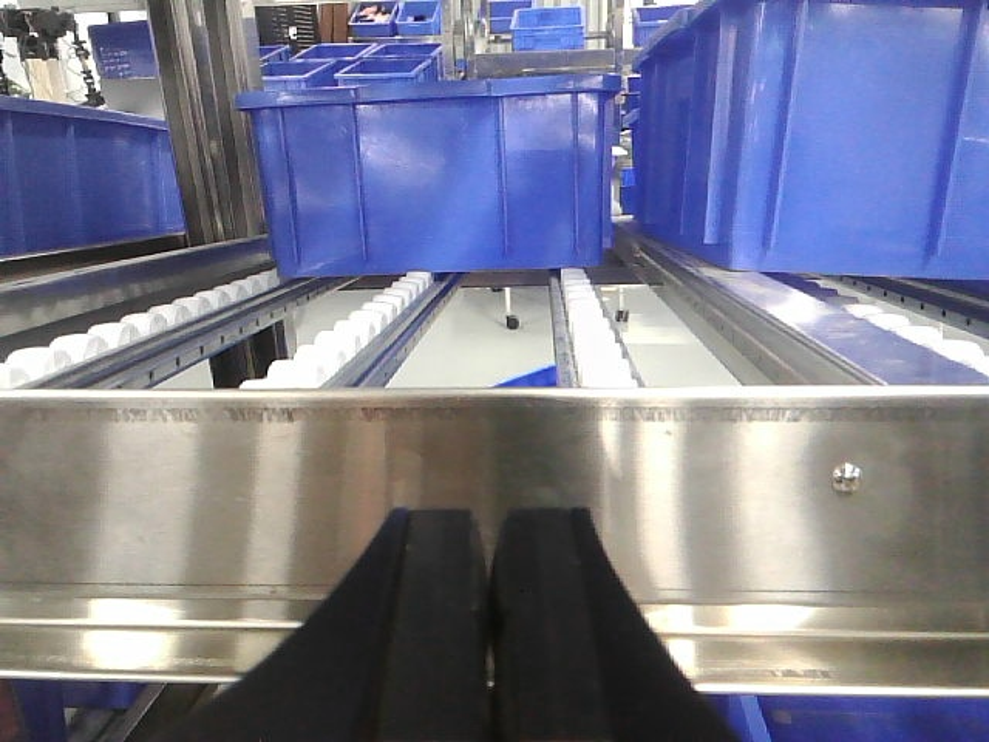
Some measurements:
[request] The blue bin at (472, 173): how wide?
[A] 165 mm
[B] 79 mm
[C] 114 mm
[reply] A
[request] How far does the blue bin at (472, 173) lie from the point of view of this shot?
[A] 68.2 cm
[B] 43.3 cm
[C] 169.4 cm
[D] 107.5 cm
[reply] A
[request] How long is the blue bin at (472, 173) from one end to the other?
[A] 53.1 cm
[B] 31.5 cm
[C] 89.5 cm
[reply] B
